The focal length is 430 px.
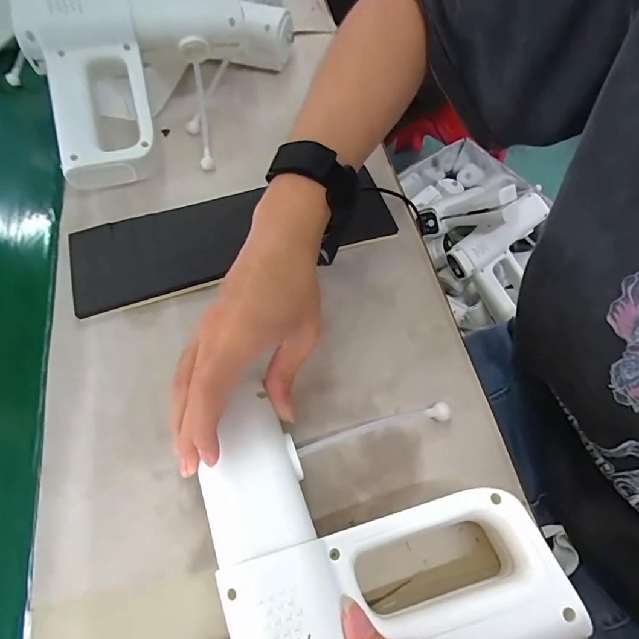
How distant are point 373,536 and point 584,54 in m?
0.334

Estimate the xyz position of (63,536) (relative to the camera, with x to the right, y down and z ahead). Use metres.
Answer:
(-0.176, 0.149, 0.296)

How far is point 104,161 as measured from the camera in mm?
391

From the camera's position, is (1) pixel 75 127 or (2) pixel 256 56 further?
(2) pixel 256 56

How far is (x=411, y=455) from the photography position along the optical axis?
32.1cm

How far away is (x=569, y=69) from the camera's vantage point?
29.6 cm

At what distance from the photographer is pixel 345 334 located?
374 mm

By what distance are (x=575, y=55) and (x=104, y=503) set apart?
0.445 m

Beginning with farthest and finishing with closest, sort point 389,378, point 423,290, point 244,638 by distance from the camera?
point 423,290 → point 389,378 → point 244,638

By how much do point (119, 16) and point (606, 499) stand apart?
24.53 inches

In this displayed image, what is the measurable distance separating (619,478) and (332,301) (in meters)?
0.275

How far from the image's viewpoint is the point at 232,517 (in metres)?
0.254

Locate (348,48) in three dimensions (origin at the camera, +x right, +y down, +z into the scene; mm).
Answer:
(22, -204, 324)

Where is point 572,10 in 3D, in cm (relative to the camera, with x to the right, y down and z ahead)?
(15.4, -18.8, 26.2)

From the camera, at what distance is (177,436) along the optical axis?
276 millimetres

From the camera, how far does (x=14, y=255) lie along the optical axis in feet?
5.268

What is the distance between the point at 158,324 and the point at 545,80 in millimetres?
354

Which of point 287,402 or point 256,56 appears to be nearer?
point 287,402

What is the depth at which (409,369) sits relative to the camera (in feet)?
1.159

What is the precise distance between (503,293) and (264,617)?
729 millimetres

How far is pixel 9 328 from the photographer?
68.27 inches

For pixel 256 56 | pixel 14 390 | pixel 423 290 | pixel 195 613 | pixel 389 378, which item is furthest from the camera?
pixel 14 390

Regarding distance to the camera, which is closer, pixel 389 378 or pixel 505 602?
pixel 505 602
